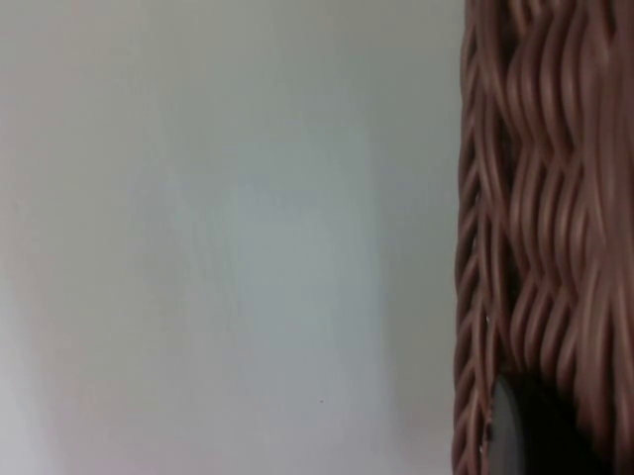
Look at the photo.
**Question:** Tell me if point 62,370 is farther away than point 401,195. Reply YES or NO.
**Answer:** NO

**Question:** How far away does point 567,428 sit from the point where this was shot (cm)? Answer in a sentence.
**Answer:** From where the picture was taken, point 567,428 is about 12.0 cm away.

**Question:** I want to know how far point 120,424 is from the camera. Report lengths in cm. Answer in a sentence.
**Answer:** From the viewpoint of this photo, point 120,424 is 22.9 cm away.

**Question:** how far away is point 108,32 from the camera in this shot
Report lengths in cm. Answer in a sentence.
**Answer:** The depth at point 108,32 is 21.5 cm.

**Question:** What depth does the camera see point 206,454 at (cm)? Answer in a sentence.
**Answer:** In camera coordinates, point 206,454 has a depth of 24.6 cm.

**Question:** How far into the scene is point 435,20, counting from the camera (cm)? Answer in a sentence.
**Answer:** The distance between the lens and point 435,20 is 24.8 cm.

